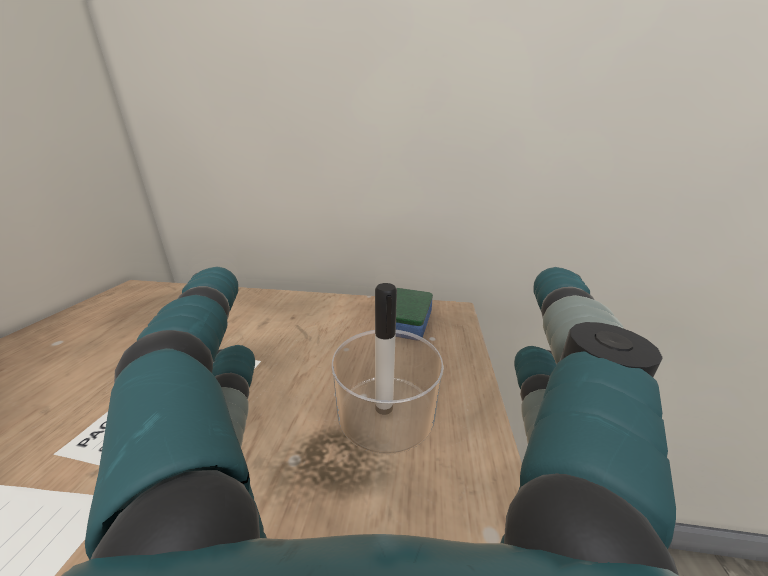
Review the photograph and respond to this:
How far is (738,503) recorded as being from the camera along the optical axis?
779mm

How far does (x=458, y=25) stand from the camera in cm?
44.3

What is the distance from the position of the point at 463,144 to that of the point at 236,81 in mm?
400

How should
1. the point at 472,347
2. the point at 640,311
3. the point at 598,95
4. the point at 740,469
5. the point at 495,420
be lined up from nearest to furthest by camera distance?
the point at 495,420
the point at 472,347
the point at 598,95
the point at 640,311
the point at 740,469

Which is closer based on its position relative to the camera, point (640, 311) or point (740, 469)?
point (640, 311)

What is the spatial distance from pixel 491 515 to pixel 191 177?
70.3 centimetres

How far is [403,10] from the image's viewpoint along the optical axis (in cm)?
44.3

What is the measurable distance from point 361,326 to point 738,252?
671 millimetres

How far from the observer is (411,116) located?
0.500 metres

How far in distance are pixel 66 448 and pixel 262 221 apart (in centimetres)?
44.6

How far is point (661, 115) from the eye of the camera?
0.458m

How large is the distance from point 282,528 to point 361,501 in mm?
57

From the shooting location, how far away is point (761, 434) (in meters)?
0.680

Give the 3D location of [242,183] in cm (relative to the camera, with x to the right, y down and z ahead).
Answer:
(-27.5, -20.3, 58.3)

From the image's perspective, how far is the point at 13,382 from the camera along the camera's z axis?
0.334 m

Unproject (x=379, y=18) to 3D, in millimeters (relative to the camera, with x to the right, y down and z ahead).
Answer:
(-7, -405, 451)

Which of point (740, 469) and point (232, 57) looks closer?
point (232, 57)

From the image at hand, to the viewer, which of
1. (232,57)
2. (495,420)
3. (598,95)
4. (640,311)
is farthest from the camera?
(640,311)

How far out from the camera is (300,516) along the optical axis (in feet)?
0.710

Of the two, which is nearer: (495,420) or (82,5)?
(495,420)

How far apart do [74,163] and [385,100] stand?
515mm

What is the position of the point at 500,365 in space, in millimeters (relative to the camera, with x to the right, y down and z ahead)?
(267, 178, 688)

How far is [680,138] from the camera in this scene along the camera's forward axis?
467 mm
